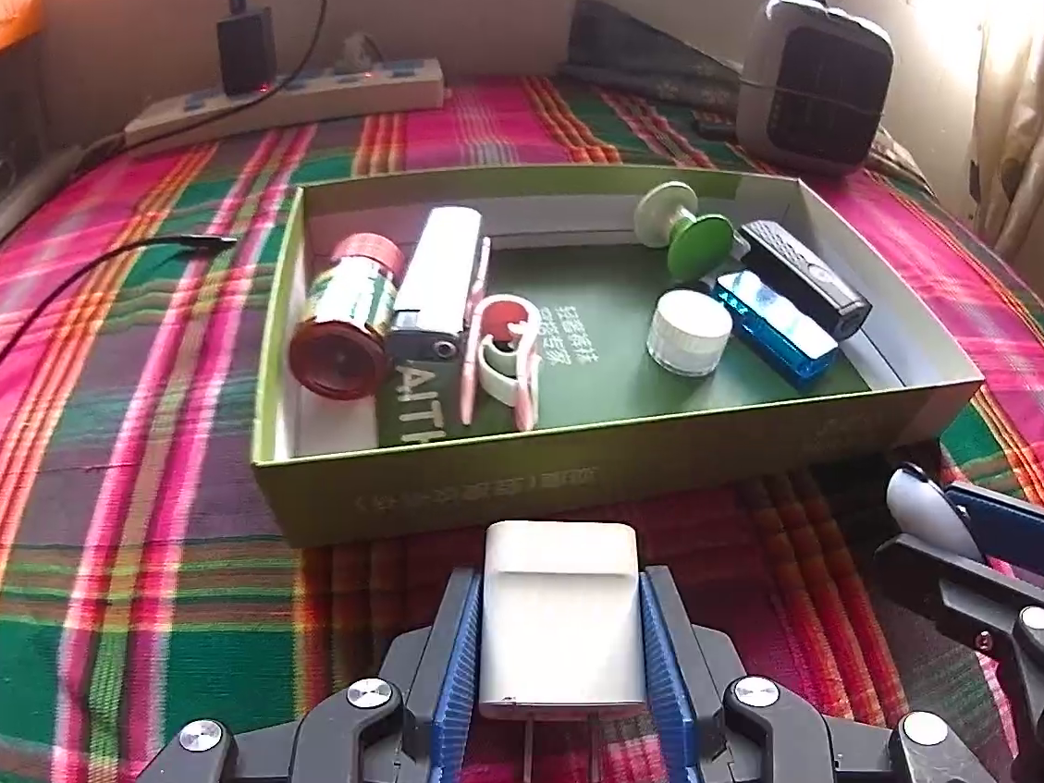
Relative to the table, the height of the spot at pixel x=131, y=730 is 0.0 centimetres.
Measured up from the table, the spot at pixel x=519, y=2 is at 7.4 centimetres.
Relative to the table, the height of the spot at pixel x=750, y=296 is 1.8 centimetres.
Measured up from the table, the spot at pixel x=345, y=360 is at 1.9 centimetres.
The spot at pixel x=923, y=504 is 3.9 centimetres above the table.
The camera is 13.4 centimetres above the table.
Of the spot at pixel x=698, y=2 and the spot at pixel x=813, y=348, the spot at pixel x=813, y=348 is lower.
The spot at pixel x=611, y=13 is 7.3 centimetres above the table.
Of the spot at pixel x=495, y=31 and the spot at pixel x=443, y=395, the spot at pixel x=495, y=31 is higher.
